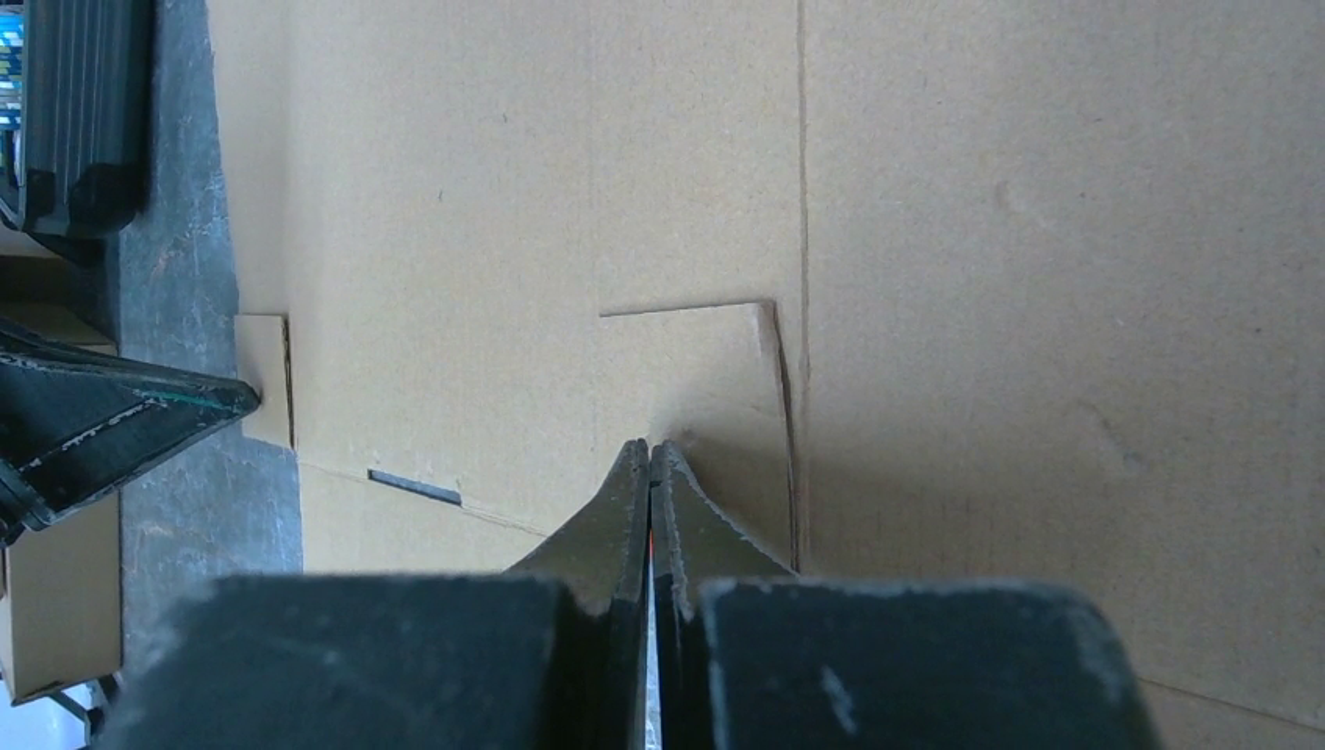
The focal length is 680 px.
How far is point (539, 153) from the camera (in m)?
0.179
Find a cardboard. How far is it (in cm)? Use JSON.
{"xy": [260, 328], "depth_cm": 30.5}
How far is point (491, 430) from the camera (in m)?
0.199
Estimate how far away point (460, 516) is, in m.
0.212
